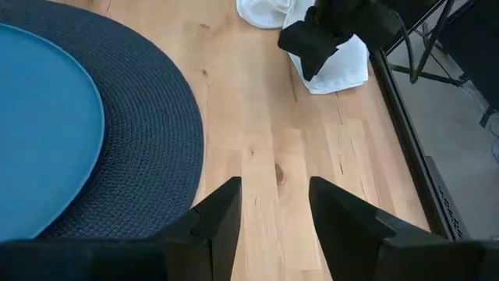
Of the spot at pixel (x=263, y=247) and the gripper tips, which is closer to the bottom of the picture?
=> The spot at pixel (x=263, y=247).
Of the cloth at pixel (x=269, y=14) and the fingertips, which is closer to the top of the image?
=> The cloth at pixel (x=269, y=14).
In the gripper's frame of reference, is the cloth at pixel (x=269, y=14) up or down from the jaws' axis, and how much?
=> Up: 4.3 inches.
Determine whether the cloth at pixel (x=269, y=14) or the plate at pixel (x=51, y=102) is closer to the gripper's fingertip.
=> The plate.
